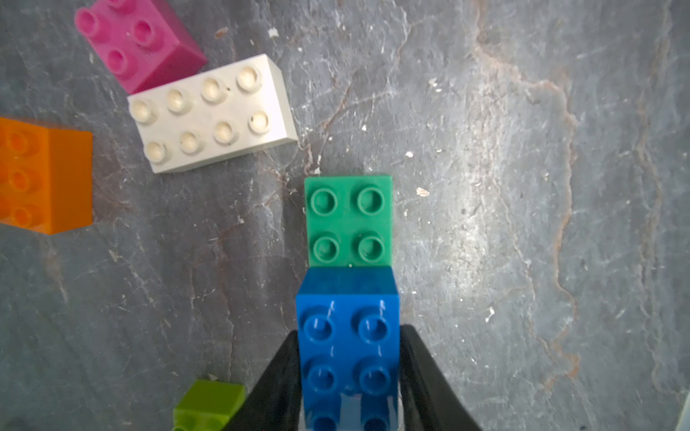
What translation, sideways and vertical only, points the jaws at the blue brick @ (348, 300)? left: 0.0 cm, then up: 3.0 cm
